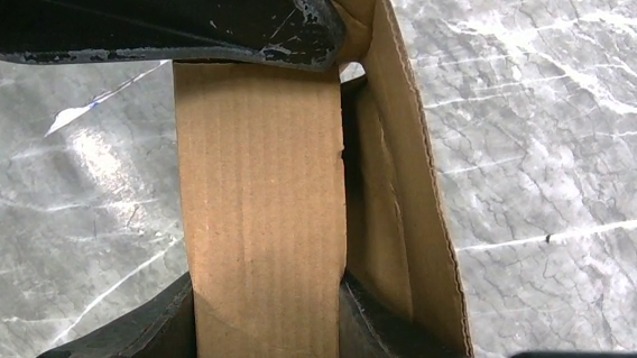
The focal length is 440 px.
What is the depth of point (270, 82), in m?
0.122
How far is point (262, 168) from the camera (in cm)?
12.2
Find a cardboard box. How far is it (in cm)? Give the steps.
Pixel: (267, 185)
Endpoints: (187, 239), (443, 220)
Apparent size = √((443 − 187)² + (239 − 220)²) = 257 px
Actual size ≈ 6.6 cm
Distance = focal length × actual size / apparent size = 440 × 6.6 / 257 = 11.3 cm
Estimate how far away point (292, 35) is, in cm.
10.1
